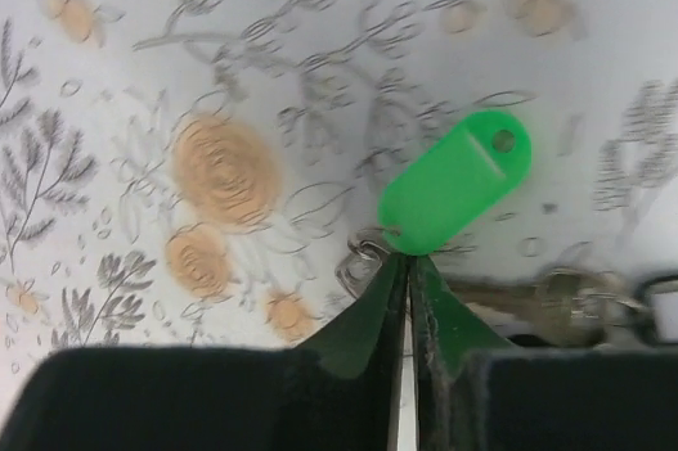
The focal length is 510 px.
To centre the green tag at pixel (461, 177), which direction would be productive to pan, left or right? right
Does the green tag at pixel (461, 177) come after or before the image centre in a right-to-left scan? before
